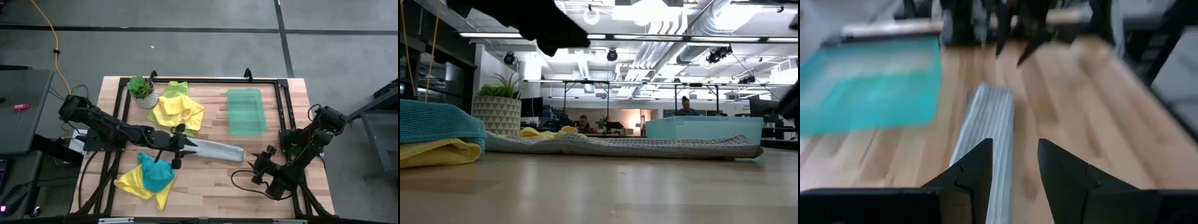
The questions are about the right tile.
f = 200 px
Compared with the jaws, the strip seen at x=989, y=118 is off to the left.
Ignoring sideways offset, the strip seen at x=989, y=118 is ahead of the fingertips along the tool axis by 21.0 centimeters.
